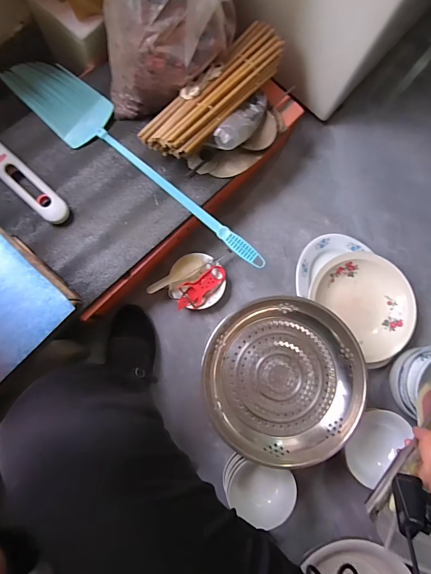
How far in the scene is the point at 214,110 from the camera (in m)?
0.587

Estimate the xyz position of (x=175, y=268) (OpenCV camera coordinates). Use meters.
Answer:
(-0.083, -0.039, 0.704)

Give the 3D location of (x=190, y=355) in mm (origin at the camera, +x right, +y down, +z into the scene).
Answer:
(-53, 146, 719)

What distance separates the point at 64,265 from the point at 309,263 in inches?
19.45

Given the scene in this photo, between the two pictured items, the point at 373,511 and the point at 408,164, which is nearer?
the point at 373,511

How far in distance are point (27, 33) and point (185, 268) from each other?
560 mm

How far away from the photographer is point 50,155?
63.4 centimetres

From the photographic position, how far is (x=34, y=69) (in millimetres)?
660

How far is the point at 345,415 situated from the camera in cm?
59.6

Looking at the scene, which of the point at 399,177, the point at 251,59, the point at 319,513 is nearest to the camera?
the point at 251,59

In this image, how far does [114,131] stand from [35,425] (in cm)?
56.4

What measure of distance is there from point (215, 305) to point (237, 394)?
194 mm

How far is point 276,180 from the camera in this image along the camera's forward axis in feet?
2.684

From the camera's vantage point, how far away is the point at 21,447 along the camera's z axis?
0.260m

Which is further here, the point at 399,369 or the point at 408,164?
the point at 408,164

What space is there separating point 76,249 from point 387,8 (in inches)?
25.99

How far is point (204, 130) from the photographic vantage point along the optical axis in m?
0.584

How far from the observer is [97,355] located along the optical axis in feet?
2.298

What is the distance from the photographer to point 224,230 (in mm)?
635

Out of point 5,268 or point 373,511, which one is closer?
point 5,268

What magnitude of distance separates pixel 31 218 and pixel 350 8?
0.679 m

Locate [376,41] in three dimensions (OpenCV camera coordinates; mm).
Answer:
(288, -440, 607)

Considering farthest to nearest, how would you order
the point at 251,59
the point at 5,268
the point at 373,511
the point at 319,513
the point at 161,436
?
the point at 319,513
the point at 251,59
the point at 373,511
the point at 5,268
the point at 161,436
